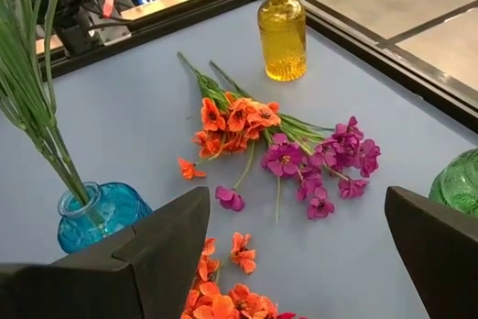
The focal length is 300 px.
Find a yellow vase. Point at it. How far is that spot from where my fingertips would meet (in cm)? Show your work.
Where the fingertips would meet: pixel (306, 202), depth ≈ 10.9 cm
Yellow vase: pixel (283, 33), depth ≈ 39.1 cm
Forward = object depth - fingertip depth = 39.1 - 10.9 = 28.2 cm
Right of the fingertips ≈ -0.3 cm
Down from the fingertips ≈ -17.4 cm
Straight-line distance = √(forward² + right² + down²) = √(28.2² + (-0.3)² + (-17.4)²) = 33.1 cm
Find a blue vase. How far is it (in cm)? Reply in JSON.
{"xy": [93, 221], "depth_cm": 21.2}
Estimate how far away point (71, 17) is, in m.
0.491
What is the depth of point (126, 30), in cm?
56.4
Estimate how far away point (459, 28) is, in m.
2.004
